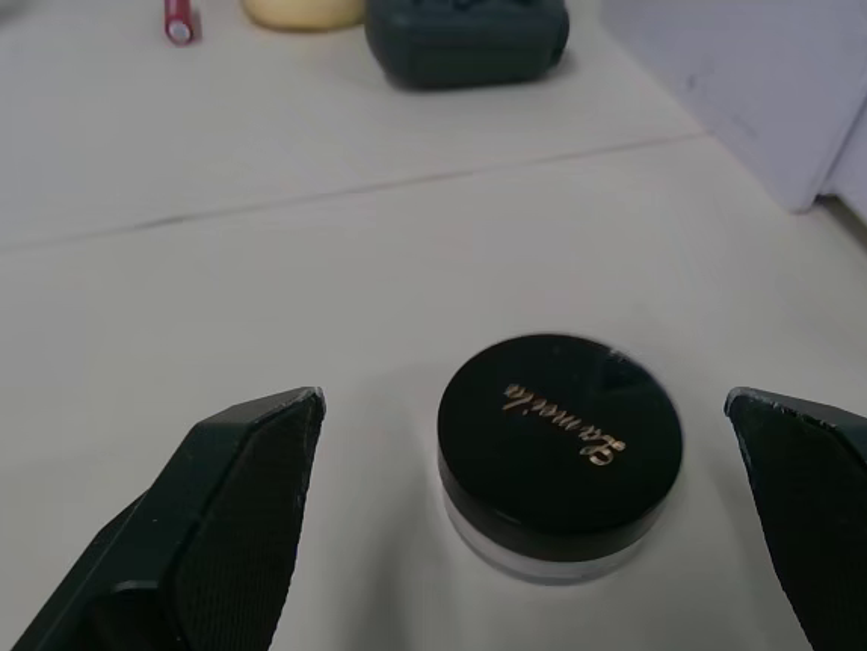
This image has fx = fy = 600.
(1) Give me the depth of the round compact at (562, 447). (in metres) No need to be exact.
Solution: 0.12 metres
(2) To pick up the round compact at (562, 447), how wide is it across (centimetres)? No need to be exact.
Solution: 5 centimetres
